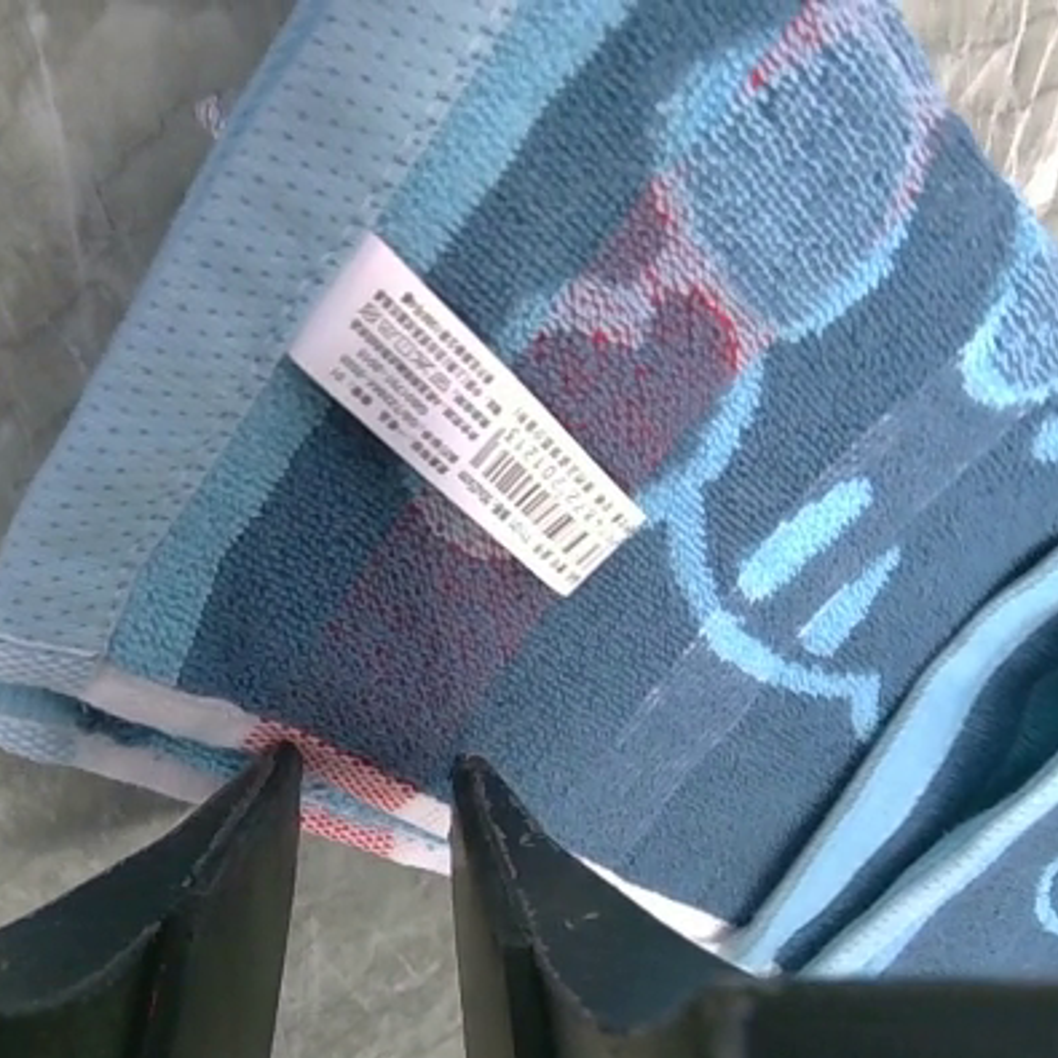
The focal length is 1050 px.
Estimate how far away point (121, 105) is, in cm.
10.5
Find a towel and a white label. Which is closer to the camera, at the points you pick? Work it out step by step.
Towel: pixel (906, 697), depth ≈ 19.1 cm
White label: pixel (381, 346), depth ≈ 12.1 cm
Compare the depths: 12.1 < 19.1
Closer: white label
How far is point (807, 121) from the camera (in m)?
0.128
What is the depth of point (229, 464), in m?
0.124
